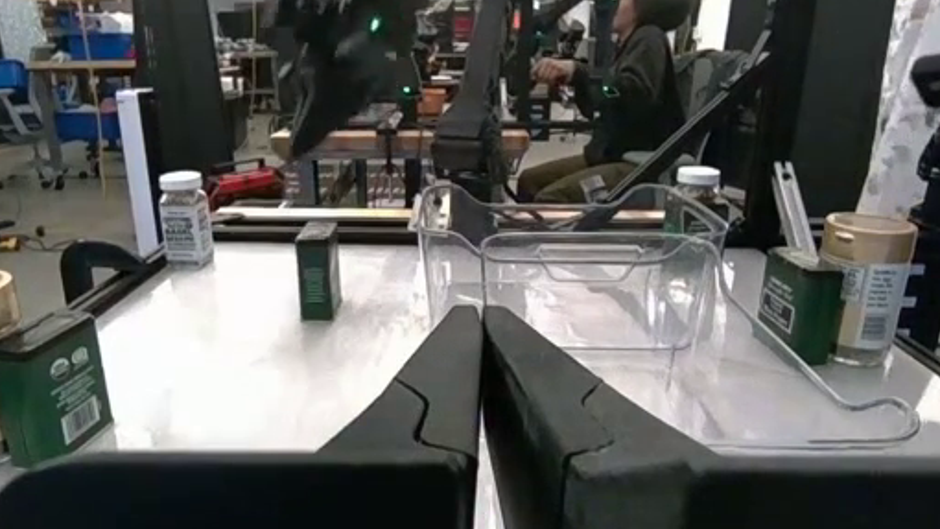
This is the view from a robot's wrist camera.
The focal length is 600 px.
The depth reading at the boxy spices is 36.3 centimeters.
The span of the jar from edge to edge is 5.5 centimeters.
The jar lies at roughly 68.1 centimeters from the camera.
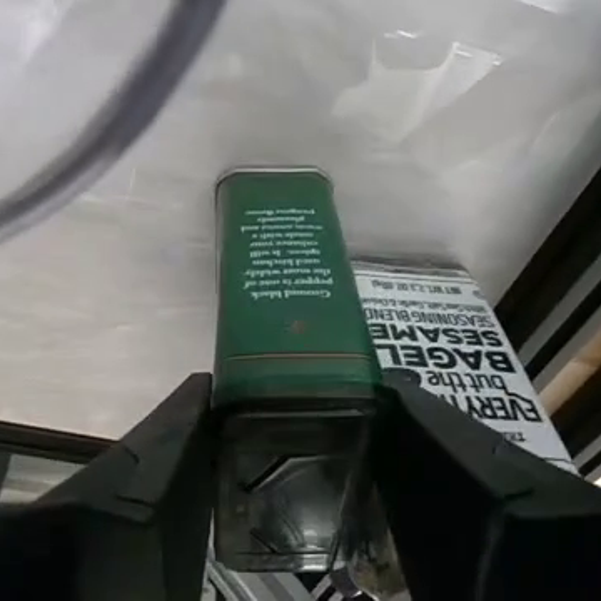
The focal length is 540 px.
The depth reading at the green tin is 10.9 centimeters.
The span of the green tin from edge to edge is 2.8 centimeters.
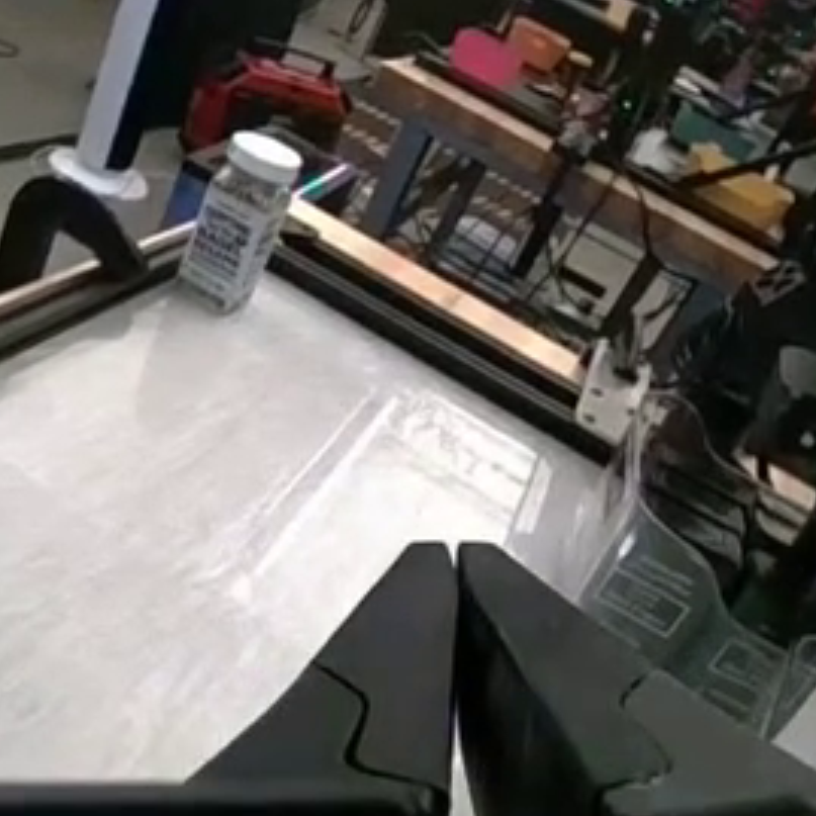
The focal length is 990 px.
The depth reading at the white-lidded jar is 61.5 centimeters.
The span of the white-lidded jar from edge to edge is 5.0 centimeters.
